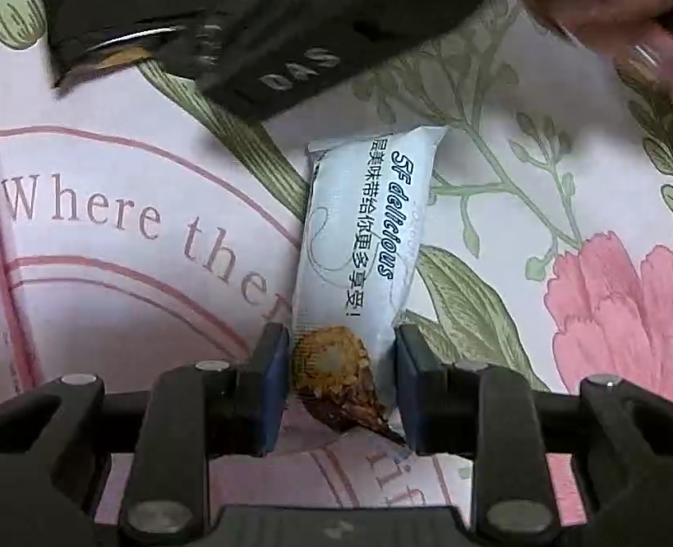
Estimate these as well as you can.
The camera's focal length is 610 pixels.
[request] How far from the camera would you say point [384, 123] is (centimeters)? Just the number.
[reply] 22.0
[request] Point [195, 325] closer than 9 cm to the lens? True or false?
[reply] False
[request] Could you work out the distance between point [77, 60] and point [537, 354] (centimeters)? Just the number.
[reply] 19.3
